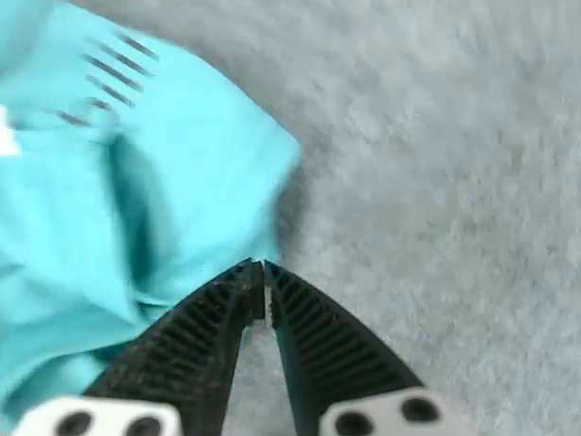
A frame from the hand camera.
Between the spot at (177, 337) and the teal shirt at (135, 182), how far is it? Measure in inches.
roughly 2.9 in
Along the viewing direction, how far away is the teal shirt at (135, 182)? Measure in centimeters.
roughly 15.3 cm
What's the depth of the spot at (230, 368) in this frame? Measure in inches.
roughly 4.1 in
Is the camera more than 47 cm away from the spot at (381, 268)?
no
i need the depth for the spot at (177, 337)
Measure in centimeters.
roughly 9.7 cm
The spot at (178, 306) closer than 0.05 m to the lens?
no
